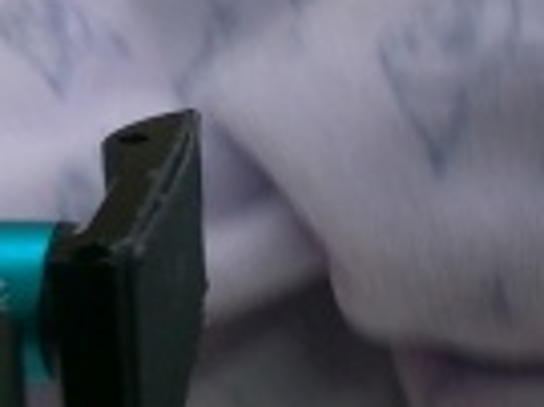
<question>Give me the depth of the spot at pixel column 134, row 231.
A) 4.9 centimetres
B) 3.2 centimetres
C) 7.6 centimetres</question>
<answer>C</answer>
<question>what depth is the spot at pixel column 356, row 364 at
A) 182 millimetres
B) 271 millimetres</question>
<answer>A</answer>
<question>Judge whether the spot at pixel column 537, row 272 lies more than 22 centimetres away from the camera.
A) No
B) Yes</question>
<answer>A</answer>
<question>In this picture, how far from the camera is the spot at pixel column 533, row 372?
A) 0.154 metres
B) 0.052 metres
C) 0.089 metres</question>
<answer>A</answer>
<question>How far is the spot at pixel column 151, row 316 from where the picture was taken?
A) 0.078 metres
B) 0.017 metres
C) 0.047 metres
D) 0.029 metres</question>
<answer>A</answer>
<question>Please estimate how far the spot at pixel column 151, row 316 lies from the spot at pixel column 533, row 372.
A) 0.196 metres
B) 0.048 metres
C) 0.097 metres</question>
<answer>C</answer>
